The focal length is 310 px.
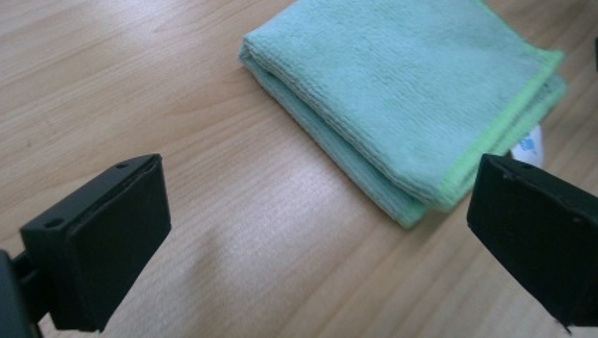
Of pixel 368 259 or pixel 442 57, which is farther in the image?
pixel 442 57

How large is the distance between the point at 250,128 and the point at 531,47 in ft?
0.515

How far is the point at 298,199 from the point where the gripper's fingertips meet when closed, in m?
0.033

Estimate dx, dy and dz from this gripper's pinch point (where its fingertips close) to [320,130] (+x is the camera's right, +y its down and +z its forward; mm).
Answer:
(5, -13, 33)

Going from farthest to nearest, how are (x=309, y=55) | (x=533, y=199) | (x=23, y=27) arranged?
(x=23, y=27)
(x=309, y=55)
(x=533, y=199)

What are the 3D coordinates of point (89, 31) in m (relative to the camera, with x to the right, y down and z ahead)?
(-0.118, -0.078, 0.171)

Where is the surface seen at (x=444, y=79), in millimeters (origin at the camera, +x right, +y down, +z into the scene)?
(67, -41, 140)

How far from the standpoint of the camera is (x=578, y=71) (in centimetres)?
17.7

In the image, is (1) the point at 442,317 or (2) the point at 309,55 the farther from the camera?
(2) the point at 309,55

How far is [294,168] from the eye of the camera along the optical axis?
5.56 inches

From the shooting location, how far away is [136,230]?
0.234ft

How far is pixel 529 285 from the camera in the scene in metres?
0.068

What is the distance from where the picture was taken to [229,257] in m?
0.123

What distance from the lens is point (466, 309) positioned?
119 mm

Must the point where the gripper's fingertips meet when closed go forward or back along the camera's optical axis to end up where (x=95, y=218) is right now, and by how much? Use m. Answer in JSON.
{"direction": "back", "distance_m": 0.049}

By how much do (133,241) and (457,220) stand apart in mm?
126

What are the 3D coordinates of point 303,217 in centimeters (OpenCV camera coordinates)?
(0.2, 2.1, 13.2)

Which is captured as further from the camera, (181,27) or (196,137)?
(181,27)

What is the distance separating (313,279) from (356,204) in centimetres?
3.7

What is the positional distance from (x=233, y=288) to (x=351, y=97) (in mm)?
92

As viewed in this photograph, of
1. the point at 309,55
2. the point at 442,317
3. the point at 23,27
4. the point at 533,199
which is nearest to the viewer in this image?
the point at 533,199

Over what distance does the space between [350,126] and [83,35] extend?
0.158 meters

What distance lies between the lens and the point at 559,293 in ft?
0.201

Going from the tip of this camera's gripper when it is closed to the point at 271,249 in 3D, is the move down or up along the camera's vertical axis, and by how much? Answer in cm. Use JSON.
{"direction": "down", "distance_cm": 3.8}

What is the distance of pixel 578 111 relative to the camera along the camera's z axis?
0.164 m

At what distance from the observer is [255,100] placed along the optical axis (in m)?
0.156

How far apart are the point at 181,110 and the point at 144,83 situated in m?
0.027
